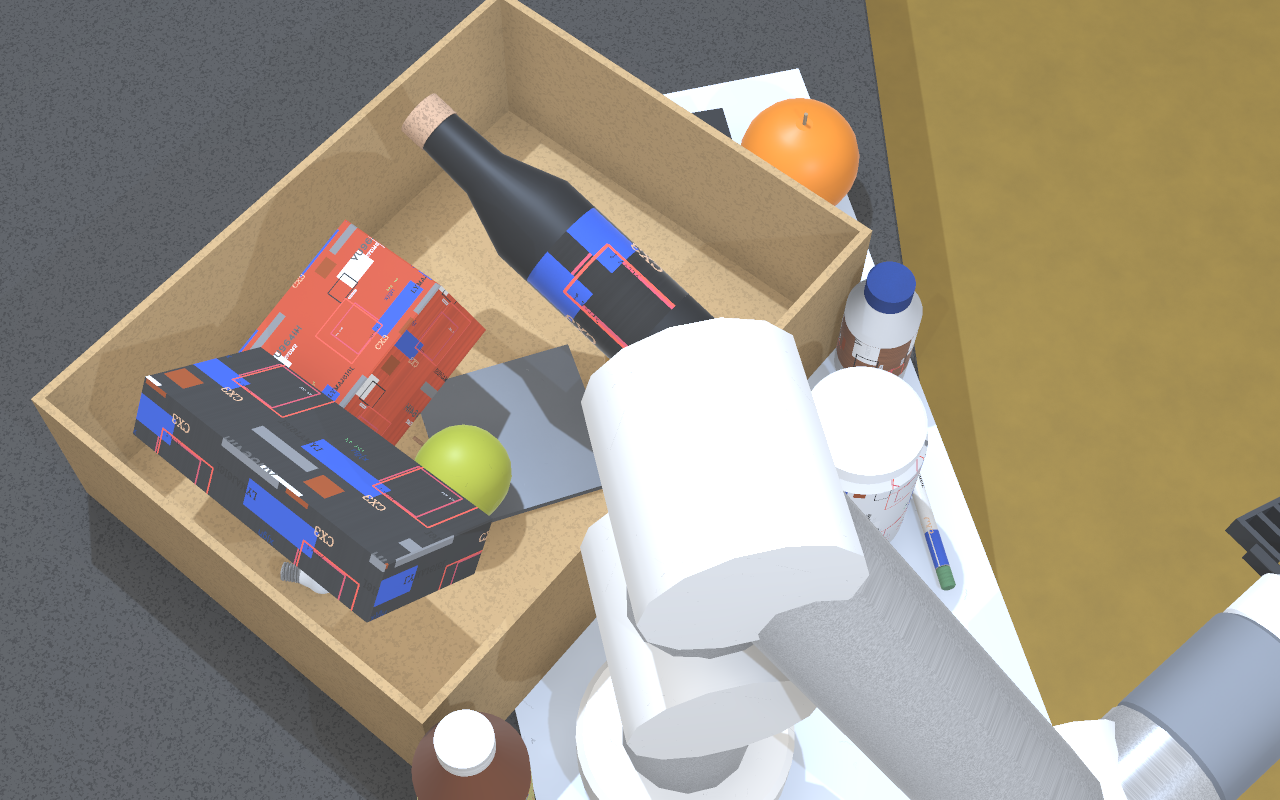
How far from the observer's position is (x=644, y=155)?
115.0 centimetres

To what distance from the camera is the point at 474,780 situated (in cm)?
86.1

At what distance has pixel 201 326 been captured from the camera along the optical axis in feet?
3.509

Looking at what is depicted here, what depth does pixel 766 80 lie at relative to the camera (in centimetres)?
125.3

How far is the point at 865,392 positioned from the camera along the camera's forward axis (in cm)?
99.3

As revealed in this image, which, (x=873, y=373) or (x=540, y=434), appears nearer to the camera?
(x=873, y=373)

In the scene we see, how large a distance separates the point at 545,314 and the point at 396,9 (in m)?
0.293

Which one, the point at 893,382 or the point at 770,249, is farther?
the point at 770,249

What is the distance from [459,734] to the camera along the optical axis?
851 mm

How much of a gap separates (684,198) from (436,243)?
6.76 inches

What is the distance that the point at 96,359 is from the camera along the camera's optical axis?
99.9 cm

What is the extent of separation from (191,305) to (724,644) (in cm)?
47.5

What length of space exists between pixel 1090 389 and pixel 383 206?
1.096 m

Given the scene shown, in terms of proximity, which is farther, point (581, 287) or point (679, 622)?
point (581, 287)

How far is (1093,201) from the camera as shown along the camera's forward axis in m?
2.136

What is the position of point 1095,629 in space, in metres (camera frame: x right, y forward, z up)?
(0.490, 1.861, -0.247)

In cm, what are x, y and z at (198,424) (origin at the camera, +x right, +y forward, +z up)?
(-23.5, 92.2, -1.3)
